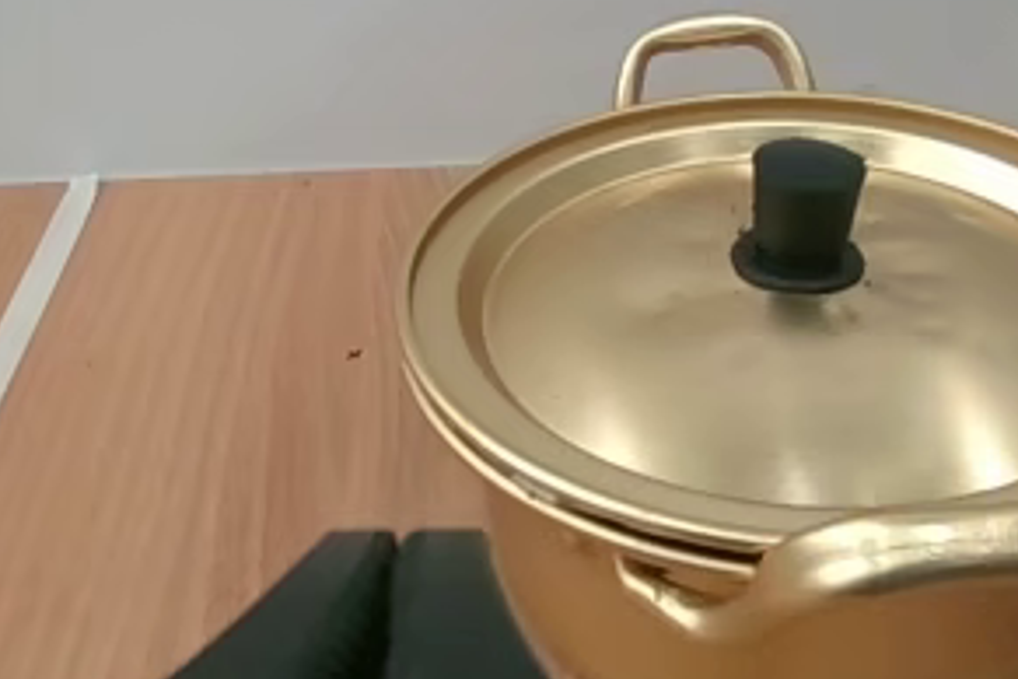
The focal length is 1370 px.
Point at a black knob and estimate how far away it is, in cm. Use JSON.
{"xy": [799, 246], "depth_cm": 27.5}
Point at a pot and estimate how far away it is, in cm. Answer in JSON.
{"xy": [813, 383], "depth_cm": 25.6}
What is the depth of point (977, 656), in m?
0.251
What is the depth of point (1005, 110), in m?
0.500
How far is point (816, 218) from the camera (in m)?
0.271
